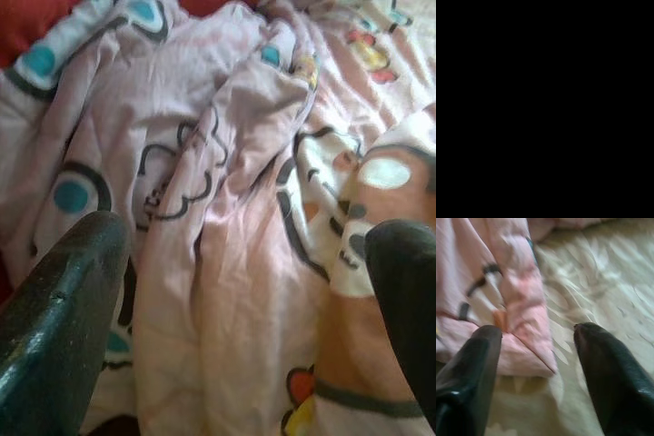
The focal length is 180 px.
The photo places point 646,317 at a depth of 8.7 inches.
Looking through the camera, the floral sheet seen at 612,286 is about 9.1 inches away.
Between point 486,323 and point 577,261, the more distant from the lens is point 577,261.
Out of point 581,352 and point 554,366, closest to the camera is point 581,352.
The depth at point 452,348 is 5.9 inches.
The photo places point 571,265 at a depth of 9.1 inches.
